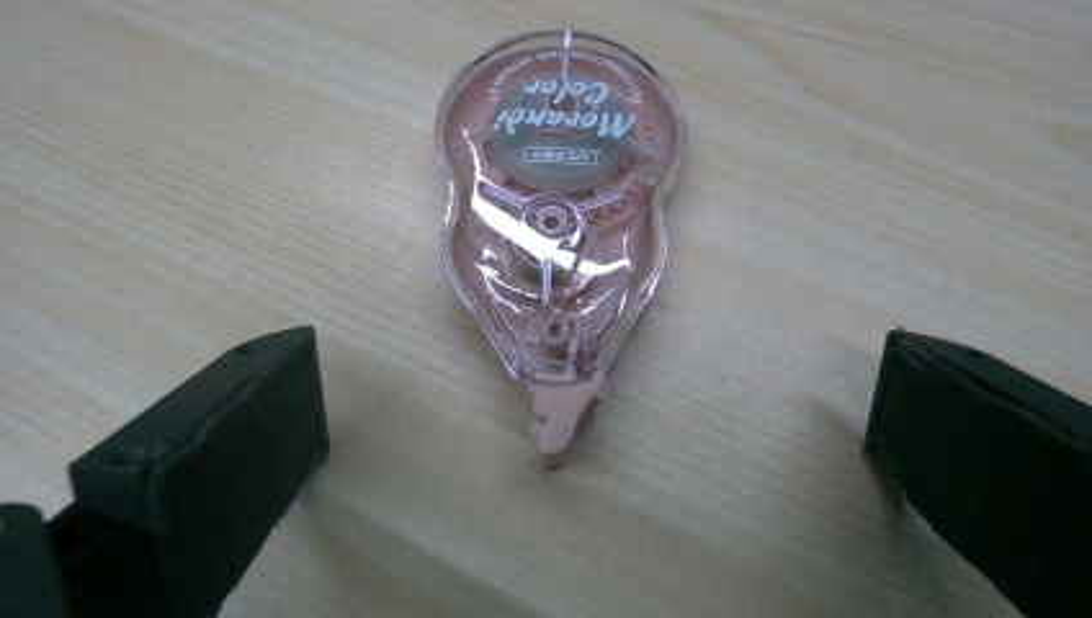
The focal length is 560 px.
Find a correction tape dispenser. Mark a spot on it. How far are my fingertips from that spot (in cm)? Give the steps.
Where the fingertips would meet: pixel (589, 341), depth ≈ 11.2 cm
Correction tape dispenser: pixel (560, 119), depth ≈ 11.2 cm
Forward = object depth - fingertip depth = 11.2 - 11.2 = 0.0 cm
Right of the fingertips ≈ -0.6 cm
Down from the fingertips ≈ -4.4 cm
Straight-line distance = √(forward² + right² + down²) = √(0.0² + (-0.6)² + (-4.4)²) = 4.4 cm
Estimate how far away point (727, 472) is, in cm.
9.7
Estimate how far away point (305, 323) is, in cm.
11.0
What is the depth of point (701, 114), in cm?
13.4
